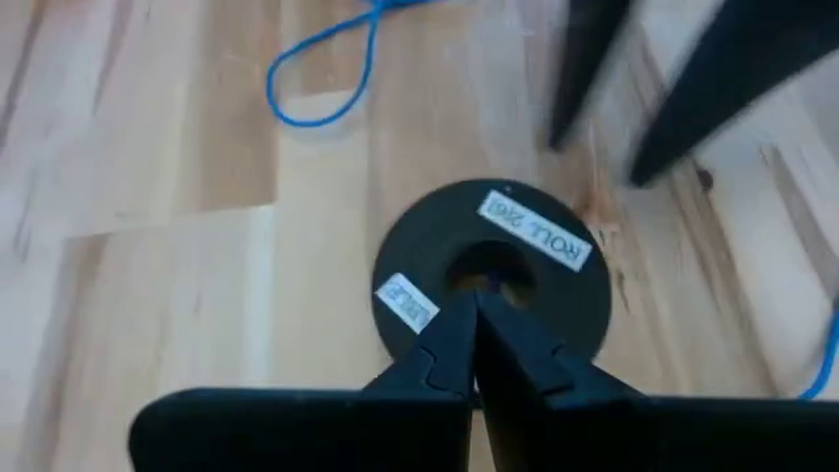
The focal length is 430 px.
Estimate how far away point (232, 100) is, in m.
0.188
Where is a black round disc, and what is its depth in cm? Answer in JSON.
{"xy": [443, 241], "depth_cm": 11.7}
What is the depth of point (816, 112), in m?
0.172
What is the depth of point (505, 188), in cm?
12.4
